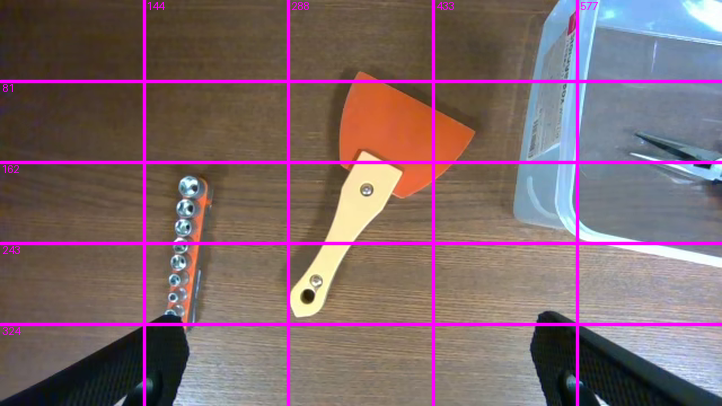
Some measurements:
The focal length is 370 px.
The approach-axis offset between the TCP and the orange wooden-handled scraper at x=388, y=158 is 7.4 inches.
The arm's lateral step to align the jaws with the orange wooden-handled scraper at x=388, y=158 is 0.8 inches to the right.
